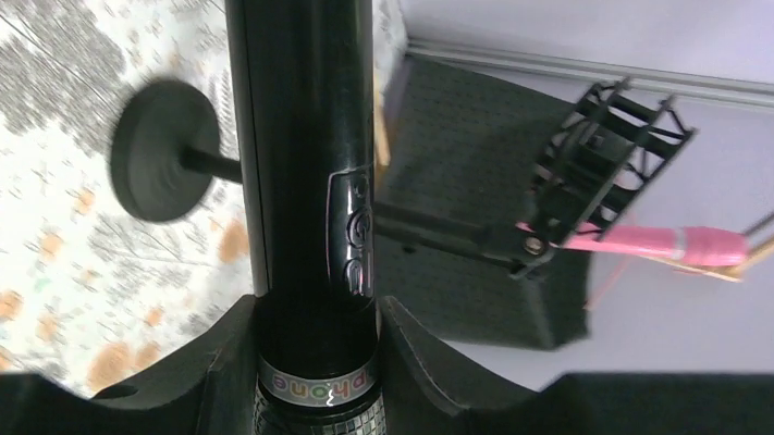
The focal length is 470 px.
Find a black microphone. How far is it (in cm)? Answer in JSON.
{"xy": [298, 10], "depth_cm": 9.4}
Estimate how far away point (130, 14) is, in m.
0.30
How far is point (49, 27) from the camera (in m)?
0.25
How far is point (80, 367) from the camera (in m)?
0.34
